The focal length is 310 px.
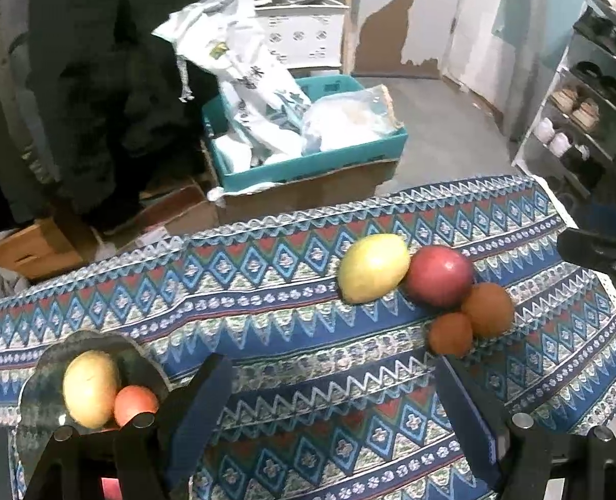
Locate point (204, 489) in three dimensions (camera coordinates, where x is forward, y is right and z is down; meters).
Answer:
(0.202, -0.096, 0.206)

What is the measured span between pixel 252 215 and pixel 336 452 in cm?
41.9

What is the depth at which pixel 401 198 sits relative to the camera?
15.49 inches

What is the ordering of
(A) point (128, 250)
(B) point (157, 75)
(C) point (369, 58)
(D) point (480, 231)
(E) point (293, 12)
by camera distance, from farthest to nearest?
(C) point (369, 58)
(A) point (128, 250)
(E) point (293, 12)
(B) point (157, 75)
(D) point (480, 231)

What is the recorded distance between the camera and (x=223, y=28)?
0.428 metres

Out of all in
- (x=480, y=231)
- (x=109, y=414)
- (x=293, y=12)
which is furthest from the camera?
(x=293, y=12)

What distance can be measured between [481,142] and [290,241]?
1.283 metres

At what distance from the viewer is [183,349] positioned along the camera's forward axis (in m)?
0.276

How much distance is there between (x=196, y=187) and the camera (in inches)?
28.91

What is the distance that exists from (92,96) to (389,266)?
0.515m

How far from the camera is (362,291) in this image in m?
0.304

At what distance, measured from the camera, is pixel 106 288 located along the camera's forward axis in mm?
322

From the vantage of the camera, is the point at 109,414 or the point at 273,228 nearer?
the point at 109,414

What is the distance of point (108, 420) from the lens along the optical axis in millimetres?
223

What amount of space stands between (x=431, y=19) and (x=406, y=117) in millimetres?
732

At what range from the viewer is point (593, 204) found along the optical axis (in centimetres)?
62.6

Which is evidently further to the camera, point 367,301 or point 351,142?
point 351,142

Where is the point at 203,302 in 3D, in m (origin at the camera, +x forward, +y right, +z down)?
(0.299, -0.106, 0.051)

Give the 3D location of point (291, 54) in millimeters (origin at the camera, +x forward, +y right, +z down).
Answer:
(627, -48, -461)

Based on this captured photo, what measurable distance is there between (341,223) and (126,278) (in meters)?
0.272

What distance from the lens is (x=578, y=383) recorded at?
0.253m

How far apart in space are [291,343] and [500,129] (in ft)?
5.295

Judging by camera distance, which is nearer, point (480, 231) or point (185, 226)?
point (480, 231)
